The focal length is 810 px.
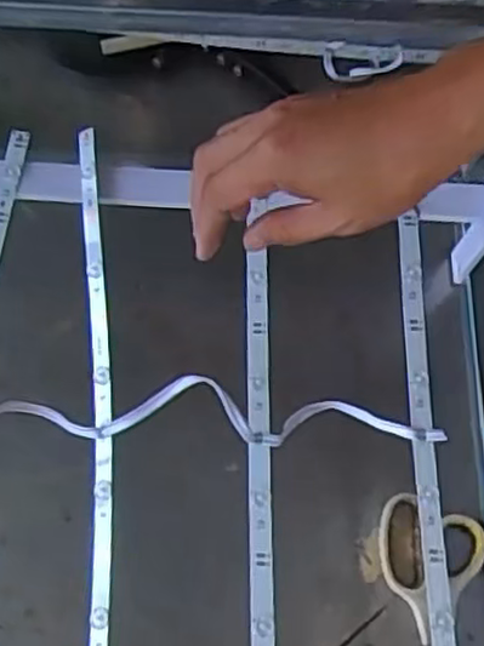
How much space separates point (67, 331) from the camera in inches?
25.45

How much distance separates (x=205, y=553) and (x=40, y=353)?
202 mm

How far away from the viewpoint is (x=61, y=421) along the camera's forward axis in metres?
0.549

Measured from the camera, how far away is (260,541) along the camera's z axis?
50.8 cm

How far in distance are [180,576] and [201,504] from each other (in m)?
0.054

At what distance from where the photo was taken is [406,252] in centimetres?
57.8

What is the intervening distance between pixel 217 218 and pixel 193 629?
1.010 ft

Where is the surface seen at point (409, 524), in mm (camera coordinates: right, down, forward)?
(123, 150, 612)

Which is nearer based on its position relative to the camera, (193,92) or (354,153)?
(354,153)

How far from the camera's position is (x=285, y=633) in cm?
57.5

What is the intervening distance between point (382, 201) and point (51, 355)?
329 millimetres

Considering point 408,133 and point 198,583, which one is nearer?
point 408,133

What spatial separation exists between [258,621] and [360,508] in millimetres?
168

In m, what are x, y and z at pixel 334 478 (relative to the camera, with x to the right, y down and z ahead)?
(0.071, 0.121, 0.637)

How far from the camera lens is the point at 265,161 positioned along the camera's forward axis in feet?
1.349

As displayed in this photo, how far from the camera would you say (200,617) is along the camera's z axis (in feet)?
1.912

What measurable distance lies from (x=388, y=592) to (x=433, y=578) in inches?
3.83

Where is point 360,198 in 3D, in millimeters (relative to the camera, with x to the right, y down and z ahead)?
(59, -62, 412)

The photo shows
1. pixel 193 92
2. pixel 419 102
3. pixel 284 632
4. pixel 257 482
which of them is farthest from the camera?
pixel 193 92

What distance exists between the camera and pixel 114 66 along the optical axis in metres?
0.738

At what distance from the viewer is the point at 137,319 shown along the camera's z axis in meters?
0.653

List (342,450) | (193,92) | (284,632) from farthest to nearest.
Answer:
(193,92) → (342,450) → (284,632)
